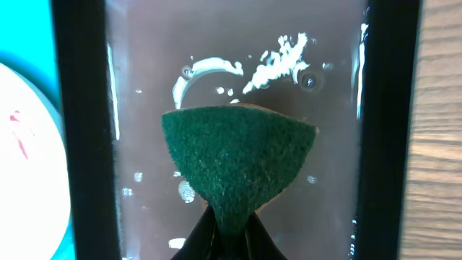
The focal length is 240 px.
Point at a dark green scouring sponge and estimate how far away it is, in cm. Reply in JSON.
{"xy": [240, 146], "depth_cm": 7.9}
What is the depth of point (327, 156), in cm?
15.8
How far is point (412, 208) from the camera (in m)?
0.159
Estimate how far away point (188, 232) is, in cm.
17.6
